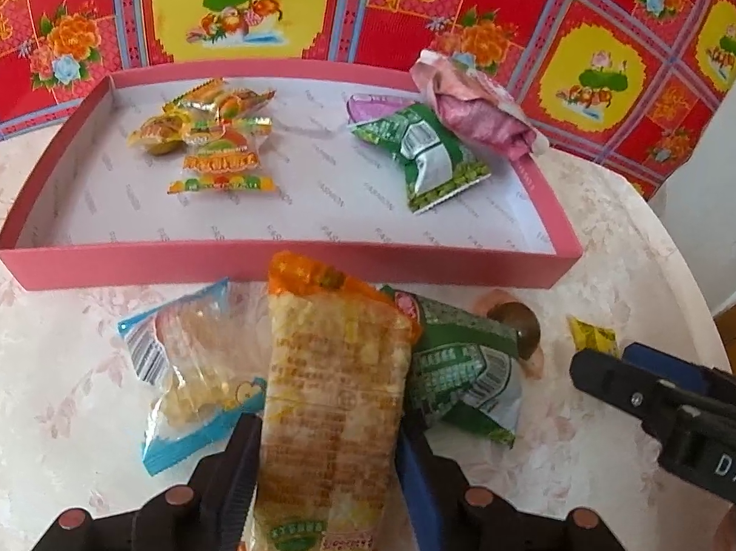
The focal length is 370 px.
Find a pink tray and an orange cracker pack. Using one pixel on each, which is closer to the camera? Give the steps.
Pink tray: pixel (234, 265), depth: about 14.0 cm
Orange cracker pack: pixel (328, 424), depth: about 10.0 cm
Compare the depths: 10.0 < 14.0
Closer: orange cracker pack
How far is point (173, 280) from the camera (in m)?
0.146
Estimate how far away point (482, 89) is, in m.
0.158
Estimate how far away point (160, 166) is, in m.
0.182
